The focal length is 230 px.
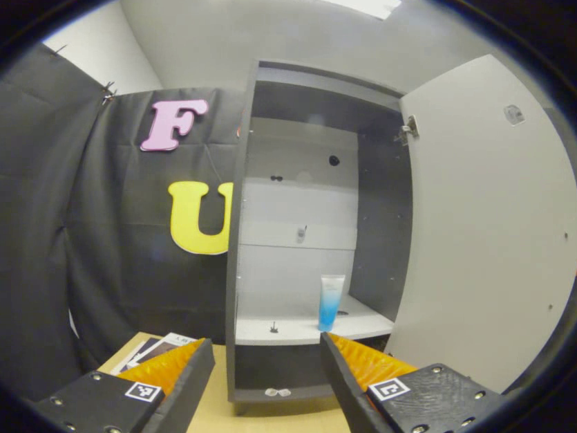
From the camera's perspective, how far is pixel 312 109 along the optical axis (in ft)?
1.988

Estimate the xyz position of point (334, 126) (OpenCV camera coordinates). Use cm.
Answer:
(17.6, -37.5, 73.5)

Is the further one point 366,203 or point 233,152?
point 233,152

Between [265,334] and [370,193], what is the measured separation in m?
0.550

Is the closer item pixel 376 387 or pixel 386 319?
pixel 376 387

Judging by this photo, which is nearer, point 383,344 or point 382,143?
point 383,344

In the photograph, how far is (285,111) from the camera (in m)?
0.642

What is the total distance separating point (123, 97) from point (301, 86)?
44.82 inches

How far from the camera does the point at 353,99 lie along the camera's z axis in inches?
19.08

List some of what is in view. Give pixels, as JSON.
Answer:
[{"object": "cabinet door", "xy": [486, 229]}]

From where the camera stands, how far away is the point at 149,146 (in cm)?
86.7

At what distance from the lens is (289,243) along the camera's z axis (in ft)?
2.282

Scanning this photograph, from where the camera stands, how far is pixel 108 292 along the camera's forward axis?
687 mm

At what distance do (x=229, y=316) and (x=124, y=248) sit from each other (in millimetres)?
729

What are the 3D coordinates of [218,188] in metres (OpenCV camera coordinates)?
(-0.299, -0.141, 0.906)

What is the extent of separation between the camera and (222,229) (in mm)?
876

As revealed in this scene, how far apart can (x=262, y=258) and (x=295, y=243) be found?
0.381 feet

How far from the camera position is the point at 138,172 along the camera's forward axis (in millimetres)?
824
